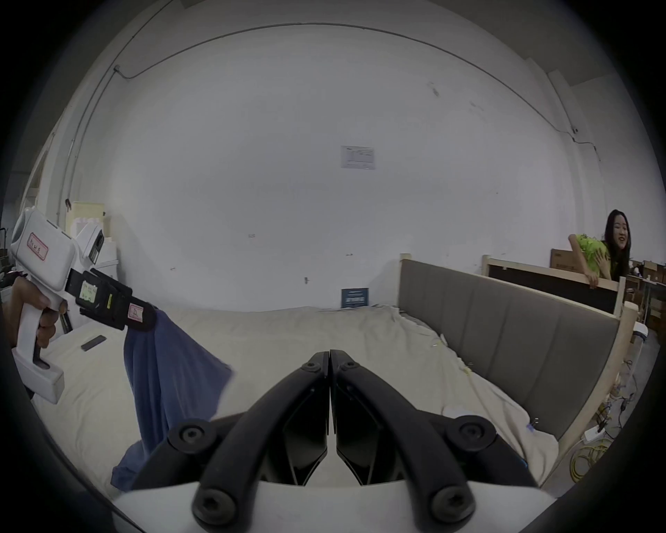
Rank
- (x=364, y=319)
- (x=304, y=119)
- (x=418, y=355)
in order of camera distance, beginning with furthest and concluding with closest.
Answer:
(x=304, y=119) → (x=364, y=319) → (x=418, y=355)

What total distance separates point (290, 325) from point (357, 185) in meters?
0.92

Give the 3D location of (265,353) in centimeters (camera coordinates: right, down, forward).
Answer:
(-25.8, 32.9, 67.9)

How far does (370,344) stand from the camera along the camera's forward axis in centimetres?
74.0

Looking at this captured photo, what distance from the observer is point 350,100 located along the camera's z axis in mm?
1094

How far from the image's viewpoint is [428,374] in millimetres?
513

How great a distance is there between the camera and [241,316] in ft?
3.43

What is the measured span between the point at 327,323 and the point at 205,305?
881mm

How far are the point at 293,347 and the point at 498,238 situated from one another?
185.3 centimetres

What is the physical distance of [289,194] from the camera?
45.43 inches

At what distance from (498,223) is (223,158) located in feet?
7.44

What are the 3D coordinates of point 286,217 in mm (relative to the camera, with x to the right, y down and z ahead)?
(-289, -304, 1173)

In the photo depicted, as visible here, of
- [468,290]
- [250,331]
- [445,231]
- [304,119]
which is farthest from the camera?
[445,231]

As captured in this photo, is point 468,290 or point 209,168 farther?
point 209,168

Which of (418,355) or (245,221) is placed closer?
(418,355)

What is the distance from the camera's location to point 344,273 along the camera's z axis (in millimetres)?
1255

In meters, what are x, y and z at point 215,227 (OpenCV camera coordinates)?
(-0.769, -0.256, 1.126)

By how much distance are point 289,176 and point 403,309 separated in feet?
3.50

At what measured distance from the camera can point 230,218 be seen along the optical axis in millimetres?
1131

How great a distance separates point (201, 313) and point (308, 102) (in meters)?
1.58

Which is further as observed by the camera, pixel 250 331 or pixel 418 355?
pixel 250 331

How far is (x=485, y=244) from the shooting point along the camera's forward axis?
53.19 inches

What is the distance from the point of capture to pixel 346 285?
4.151 feet
